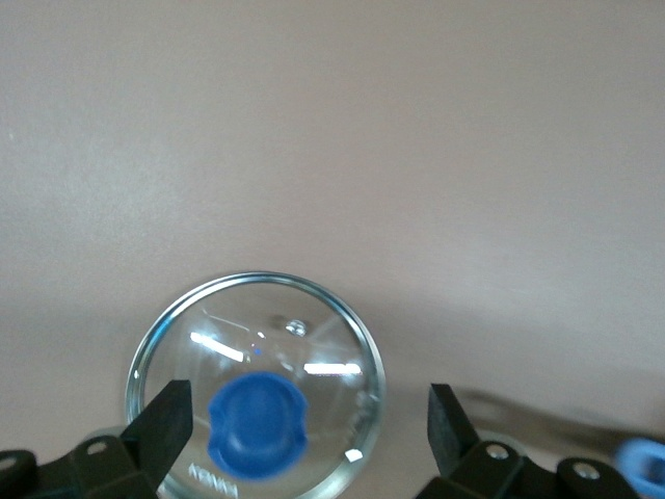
pixel of the lid	(256,385)
measured depth of pixel (142,343) (inches)	10.5
